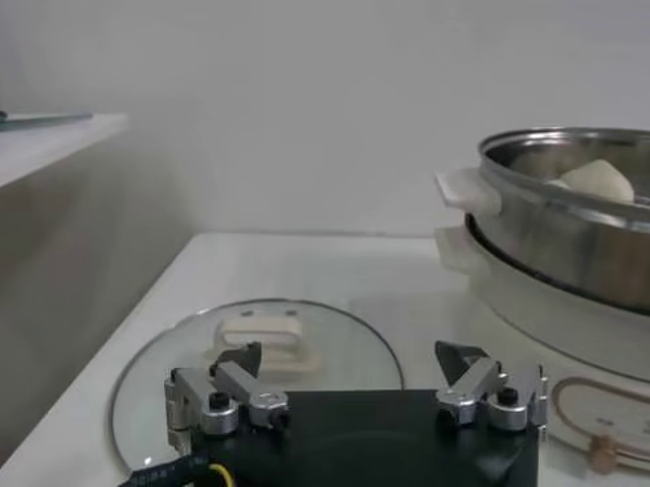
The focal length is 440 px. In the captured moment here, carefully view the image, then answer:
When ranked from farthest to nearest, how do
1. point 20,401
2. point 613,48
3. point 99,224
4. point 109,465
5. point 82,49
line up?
point 20,401, point 99,224, point 82,49, point 613,48, point 109,465

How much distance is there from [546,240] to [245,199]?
529mm

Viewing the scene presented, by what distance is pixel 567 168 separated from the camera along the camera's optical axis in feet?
1.532

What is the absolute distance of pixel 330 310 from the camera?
54.0 centimetres

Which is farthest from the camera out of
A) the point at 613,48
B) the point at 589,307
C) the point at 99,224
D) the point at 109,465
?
the point at 99,224

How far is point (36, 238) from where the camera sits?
2.647 feet

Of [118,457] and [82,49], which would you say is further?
[82,49]

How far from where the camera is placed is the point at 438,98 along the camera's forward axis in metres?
0.648

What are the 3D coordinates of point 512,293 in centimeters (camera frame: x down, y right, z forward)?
(4.0, 15.0, 34.5)

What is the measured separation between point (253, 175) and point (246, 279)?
195mm

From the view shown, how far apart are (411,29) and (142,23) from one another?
0.391 meters

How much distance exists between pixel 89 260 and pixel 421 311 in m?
0.631

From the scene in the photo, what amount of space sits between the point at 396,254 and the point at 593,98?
36.6 cm

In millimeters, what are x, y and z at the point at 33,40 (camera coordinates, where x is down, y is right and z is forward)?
(-309, -443, 660)

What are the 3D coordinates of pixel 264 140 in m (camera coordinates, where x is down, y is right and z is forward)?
(-0.164, -0.097, 0.698)

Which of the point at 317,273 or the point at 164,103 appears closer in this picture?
the point at 317,273

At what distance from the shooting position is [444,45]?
0.616 meters

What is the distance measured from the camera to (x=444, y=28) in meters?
0.606

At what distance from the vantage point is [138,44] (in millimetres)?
650

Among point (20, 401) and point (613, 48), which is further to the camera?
point (20, 401)

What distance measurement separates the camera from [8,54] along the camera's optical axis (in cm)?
67.3

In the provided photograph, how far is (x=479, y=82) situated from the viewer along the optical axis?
633mm

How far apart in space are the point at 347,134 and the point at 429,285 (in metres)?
0.265
